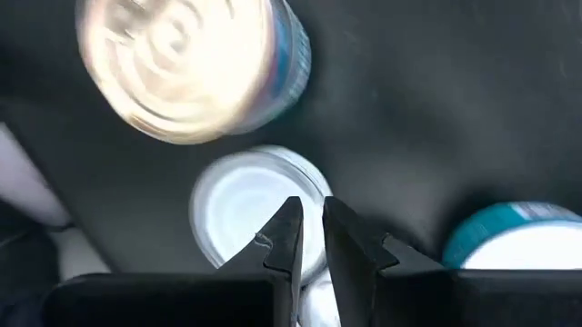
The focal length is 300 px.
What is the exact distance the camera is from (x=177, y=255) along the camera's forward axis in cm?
24.3

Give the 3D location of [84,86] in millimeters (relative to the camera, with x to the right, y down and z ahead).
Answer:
(-161, -59, 230)

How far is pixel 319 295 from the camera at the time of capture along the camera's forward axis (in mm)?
181

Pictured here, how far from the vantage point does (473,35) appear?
0.15 m

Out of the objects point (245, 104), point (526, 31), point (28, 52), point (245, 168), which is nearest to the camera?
point (245, 104)

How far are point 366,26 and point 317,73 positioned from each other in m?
0.04

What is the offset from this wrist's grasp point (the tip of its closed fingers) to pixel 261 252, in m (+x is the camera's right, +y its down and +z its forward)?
(-0.017, 0.002, -0.043)

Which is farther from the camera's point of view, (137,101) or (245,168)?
(245,168)

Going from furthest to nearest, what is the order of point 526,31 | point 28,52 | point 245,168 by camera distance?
point 28,52 > point 245,168 > point 526,31

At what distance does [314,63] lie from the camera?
0.18 meters

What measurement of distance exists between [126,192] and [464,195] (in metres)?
0.25

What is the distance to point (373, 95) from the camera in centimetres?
17.5

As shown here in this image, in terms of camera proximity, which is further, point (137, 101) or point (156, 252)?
point (156, 252)

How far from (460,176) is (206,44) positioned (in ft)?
0.51

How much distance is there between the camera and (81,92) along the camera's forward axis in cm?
23.2

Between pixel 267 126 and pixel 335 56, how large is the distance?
6.1 centimetres

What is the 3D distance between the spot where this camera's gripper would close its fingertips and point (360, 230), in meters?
0.03

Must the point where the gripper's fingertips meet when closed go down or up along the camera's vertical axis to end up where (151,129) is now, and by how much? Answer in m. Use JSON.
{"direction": "up", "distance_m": 0.033}

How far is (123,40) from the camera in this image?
0.424 feet

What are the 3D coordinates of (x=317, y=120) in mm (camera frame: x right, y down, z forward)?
(18, -26, 187)

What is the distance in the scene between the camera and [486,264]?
0.15 metres

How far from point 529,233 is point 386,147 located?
0.08 metres

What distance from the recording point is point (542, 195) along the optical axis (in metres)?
0.16

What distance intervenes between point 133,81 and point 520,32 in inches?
7.51

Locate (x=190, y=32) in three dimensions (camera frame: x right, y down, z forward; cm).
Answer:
(-4.0, -5.3, 12.1)

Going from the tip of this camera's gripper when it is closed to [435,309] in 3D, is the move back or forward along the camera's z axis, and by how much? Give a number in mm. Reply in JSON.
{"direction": "back", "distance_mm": 70}

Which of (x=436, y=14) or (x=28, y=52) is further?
(x=28, y=52)
